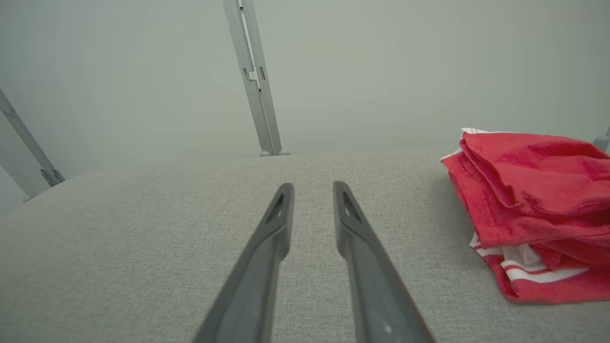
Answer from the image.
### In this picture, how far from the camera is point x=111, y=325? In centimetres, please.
I'd say 20 centimeters.

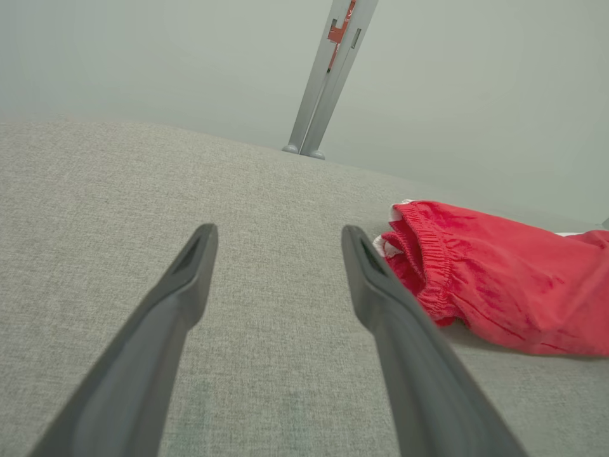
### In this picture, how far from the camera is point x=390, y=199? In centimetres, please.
I'd say 38 centimeters.

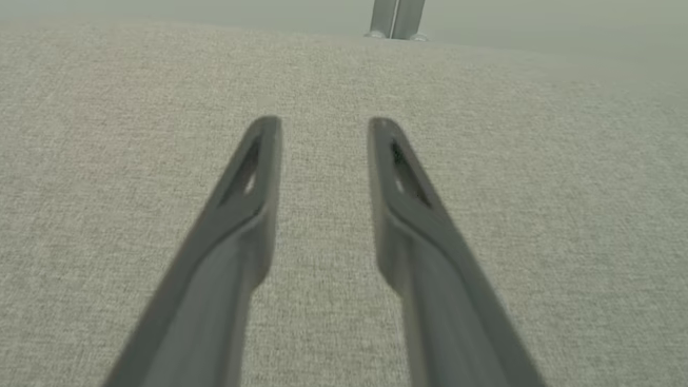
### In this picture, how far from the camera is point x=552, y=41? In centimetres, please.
I'd say 78 centimeters.

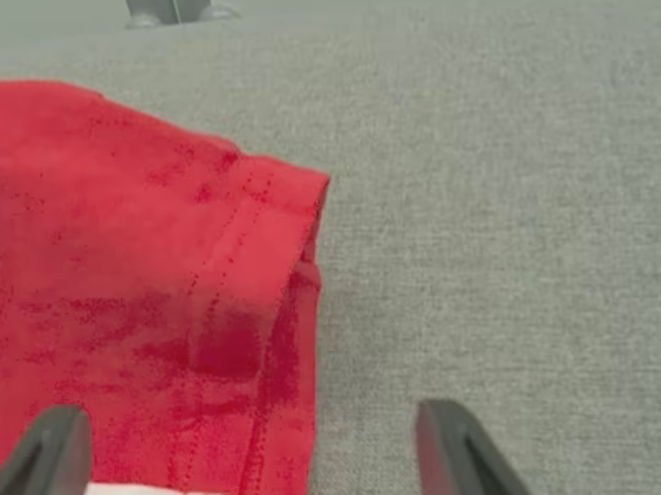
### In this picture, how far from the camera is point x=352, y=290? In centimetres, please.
I'd say 23 centimeters.

